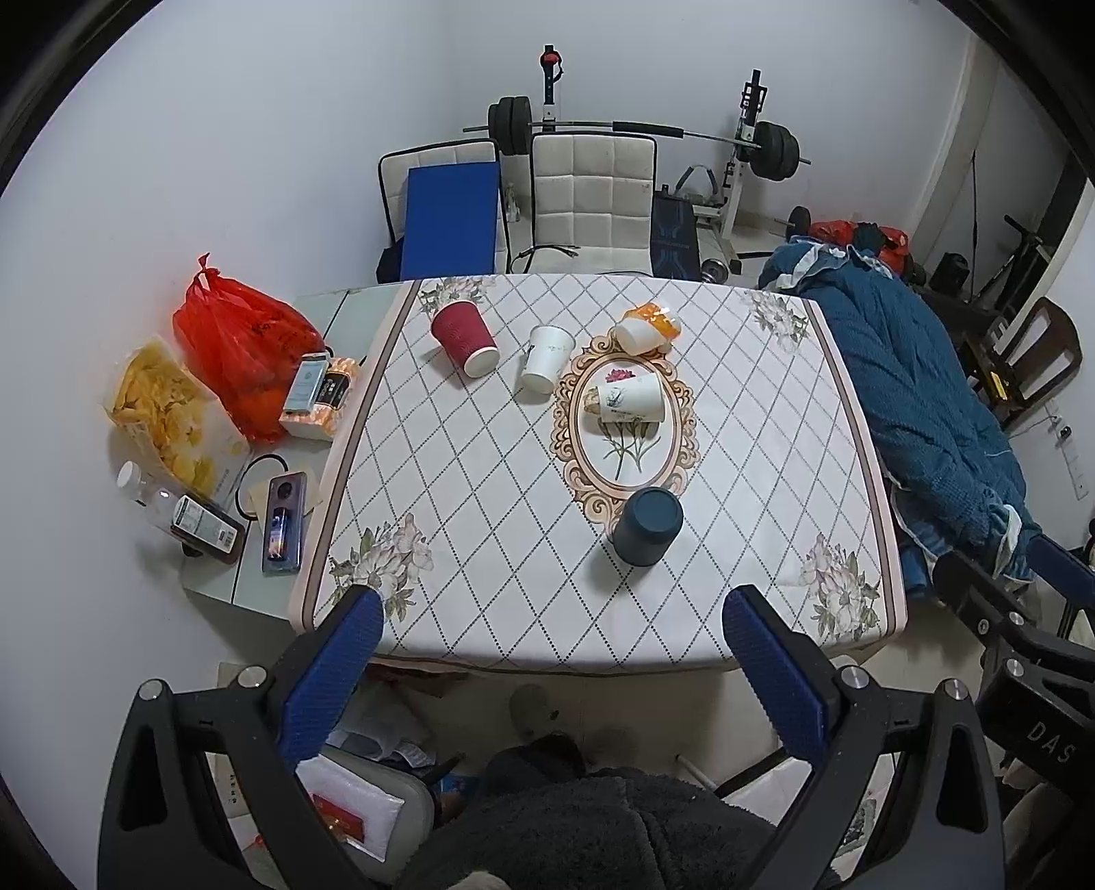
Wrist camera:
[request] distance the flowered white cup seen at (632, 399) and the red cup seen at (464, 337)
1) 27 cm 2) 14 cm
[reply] 1) 27 cm
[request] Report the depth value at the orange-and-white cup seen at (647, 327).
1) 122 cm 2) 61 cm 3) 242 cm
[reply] 2) 61 cm
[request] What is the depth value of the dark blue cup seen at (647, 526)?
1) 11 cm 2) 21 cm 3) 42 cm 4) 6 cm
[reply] 3) 42 cm
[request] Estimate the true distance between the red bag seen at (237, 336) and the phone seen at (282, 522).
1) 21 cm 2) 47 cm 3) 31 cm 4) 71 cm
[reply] 3) 31 cm
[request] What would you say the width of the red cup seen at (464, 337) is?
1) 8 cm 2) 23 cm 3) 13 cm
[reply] 1) 8 cm
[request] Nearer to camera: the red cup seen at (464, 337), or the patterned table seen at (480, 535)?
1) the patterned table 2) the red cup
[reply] 1) the patterned table
